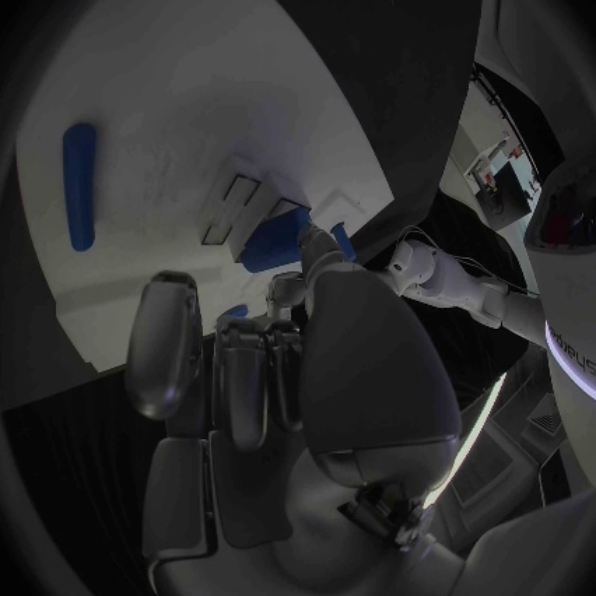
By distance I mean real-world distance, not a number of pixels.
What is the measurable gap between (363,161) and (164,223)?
0.169 meters

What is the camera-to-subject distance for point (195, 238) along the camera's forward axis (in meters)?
0.129

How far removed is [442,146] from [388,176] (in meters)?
0.106

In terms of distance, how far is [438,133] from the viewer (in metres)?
0.157

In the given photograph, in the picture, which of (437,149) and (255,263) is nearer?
(255,263)

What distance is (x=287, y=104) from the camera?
8.0 centimetres

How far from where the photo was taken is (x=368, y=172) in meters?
0.173

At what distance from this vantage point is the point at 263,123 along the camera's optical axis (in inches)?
3.31

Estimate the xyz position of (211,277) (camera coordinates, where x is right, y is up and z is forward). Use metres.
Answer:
(-0.092, 0.017, 0.190)

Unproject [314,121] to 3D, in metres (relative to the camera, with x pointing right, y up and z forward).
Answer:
(0.009, 0.087, 0.096)

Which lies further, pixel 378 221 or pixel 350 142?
pixel 378 221

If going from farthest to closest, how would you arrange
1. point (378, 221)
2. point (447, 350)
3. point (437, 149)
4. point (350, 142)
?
1. point (447, 350)
2. point (378, 221)
3. point (437, 149)
4. point (350, 142)

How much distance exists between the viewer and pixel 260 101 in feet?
0.238

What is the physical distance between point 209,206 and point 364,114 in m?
0.120

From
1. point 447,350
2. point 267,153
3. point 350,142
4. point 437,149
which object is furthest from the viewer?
point 447,350

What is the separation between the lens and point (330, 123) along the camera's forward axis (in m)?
0.103

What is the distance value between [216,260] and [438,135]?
284 millimetres

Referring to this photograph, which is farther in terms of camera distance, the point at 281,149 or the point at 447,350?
the point at 447,350

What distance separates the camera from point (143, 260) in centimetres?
11.1

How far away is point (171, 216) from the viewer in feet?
0.325

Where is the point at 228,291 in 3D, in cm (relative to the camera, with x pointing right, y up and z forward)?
(-9.4, 0.7, 24.6)

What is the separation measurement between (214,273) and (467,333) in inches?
57.67

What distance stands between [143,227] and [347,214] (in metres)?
0.220
